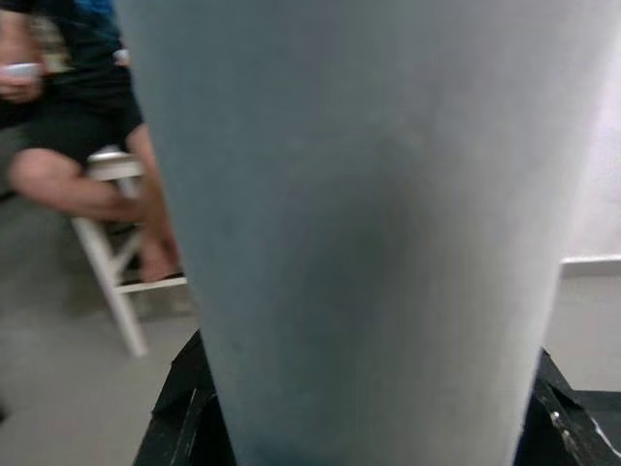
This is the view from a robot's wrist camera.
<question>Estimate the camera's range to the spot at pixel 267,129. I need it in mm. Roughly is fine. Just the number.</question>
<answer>49</answer>
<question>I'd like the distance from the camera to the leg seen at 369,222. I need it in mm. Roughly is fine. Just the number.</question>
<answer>52</answer>
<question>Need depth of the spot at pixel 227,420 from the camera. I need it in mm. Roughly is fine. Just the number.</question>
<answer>69</answer>
